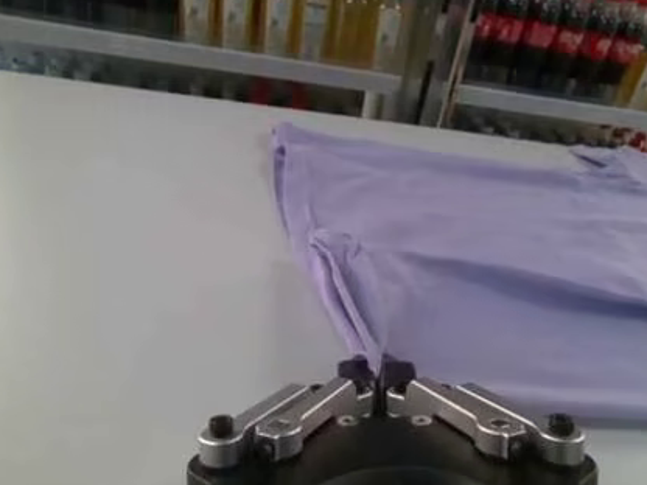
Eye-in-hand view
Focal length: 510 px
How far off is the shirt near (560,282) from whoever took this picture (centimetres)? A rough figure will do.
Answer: 32 centimetres.
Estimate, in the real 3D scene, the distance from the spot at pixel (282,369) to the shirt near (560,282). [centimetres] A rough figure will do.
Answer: 19 centimetres.
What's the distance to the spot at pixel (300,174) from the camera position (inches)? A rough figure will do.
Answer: 16 inches.
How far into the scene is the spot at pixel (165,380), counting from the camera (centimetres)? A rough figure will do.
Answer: 22 centimetres.
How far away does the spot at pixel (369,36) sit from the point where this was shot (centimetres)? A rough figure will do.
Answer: 100 centimetres.
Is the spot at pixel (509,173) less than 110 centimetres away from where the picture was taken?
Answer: Yes.
